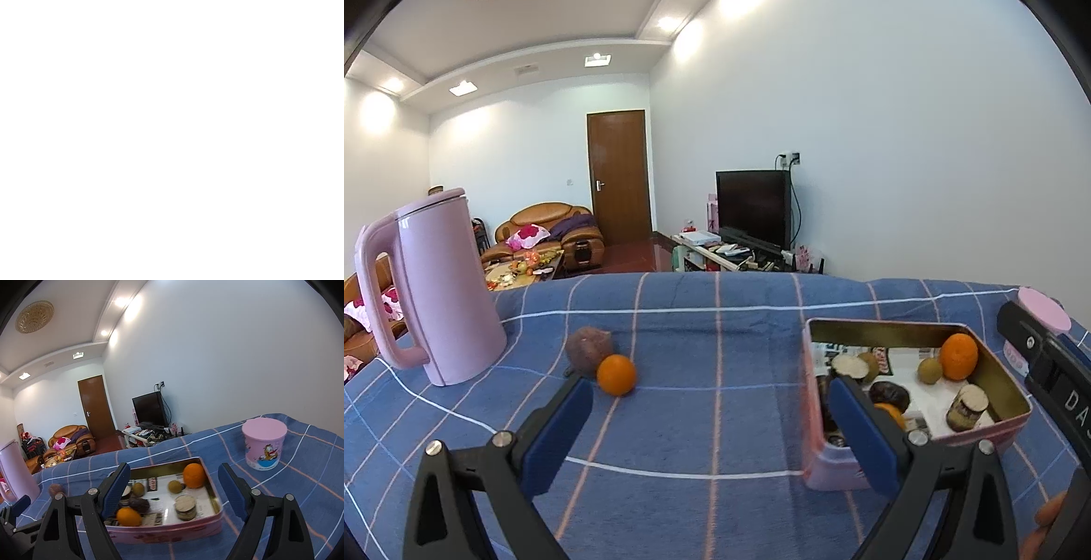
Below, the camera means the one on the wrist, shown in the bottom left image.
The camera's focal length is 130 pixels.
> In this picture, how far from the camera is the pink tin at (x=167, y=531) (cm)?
12.3 centimeters
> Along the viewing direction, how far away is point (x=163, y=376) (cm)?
159.1 centimeters
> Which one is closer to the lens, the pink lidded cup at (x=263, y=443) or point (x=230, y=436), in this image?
the pink lidded cup at (x=263, y=443)
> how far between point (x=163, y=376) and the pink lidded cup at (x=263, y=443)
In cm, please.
157.7 centimeters
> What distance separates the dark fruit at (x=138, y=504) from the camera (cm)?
18.8 centimeters
